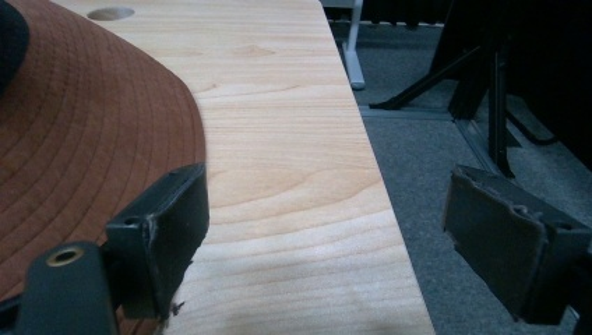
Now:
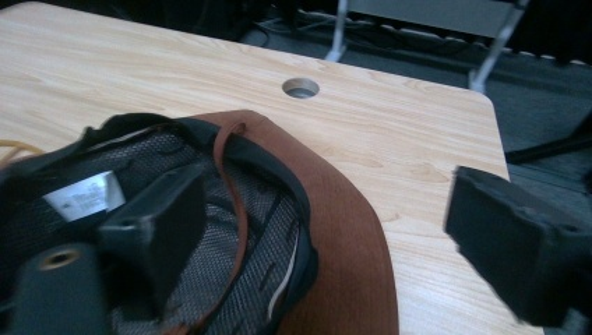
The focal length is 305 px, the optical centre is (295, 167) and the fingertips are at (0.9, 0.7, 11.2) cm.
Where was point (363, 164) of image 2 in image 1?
[180, 55]
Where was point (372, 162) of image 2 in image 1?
[190, 53]
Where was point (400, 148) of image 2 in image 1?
[222, 40]
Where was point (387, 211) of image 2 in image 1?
[203, 84]
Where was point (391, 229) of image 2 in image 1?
[206, 96]
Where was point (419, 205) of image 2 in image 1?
[240, 74]
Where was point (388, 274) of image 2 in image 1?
[196, 127]
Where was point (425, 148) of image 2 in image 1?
[250, 36]
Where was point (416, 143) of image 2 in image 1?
[241, 34]
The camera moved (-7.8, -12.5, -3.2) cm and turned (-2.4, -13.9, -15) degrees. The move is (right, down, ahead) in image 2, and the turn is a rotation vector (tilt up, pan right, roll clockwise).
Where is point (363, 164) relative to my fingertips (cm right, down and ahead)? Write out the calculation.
Same point in image 1: (180, 55)
Lens distortion: small
Corrected for the turn = (180, 55) rotated by (2.4, 13.9, 15) degrees = (290, 30)
Disparity in y = 30 - 164 = -134 px
Pixels from centre = 30 - 167 = -137 px
Depth = (focal length · move down - pixels from centre · move ahead) / disparity = (305 · (-12.5) - (-137) · (-3.2)) / (-134) = (-3812.5 - 438.4) / (-134) = -4250.9 / (-134) = 31.7 cm
Right of the camera = (x - centre x) · depth / focal length = (363 - 295) · 31.7 / 305 = 7.1 cm
Down from the camera = (y - centre y) · depth / focal length = (164 - 167) · 31.7 / 305 = -0.3 cm
Offset = (right, down, depth) - fingertips = (7.1, -0.3, 31.7) - (0.9, 0.7, 11.2) = (6.2, -1.0, 20.5) cm
Between the fingers? no
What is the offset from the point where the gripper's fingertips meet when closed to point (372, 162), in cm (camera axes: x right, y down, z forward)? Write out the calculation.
Same point in image 1: (190, 53)
Lens distortion: small
Corrected for the turn = (190, 53) rotated by (2.4, 13.9, 15) degrees = (299, 30)
Disparity in y = 30 - 162 = -132 px
Pixels from centre = 30 - 167 = -137 px
Depth = (focal length · move down - pixels from centre · move ahead) / disparity = (305 · (-12.5) - (-137) · (-3.2)) / (-132) = (-3812.5 - 438.4) / (-132) = -4250.9 / (-132) = 32.2 cm
Right of the camera = (x - centre x) · depth / focal length = (372 - 295) · 32.2 / 305 = 8.1 cm
Down from the camera = (y - centre y) · depth / focal length = (162 - 167) · 32.2 / 305 = -0.5 cm
Offset = (right, down, depth) - fingertips = (8.1, -0.5, 32.2) - (0.9, 0.7, 11.2) = (7.2, -1.2, 21.0) cm
Between the fingers? no
